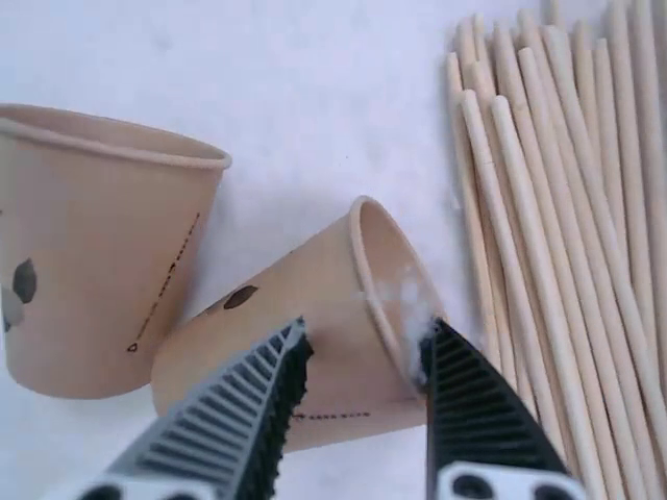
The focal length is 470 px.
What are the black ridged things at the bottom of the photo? They are the fingers of the gripper.
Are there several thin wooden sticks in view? Yes, a bunch of them
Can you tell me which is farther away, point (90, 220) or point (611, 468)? point (611, 468)
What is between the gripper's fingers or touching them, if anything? The rim of a paper cup
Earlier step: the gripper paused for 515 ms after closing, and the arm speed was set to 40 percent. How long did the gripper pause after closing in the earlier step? The gripper paused for 515 ms after closing.
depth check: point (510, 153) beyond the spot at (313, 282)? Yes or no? yes
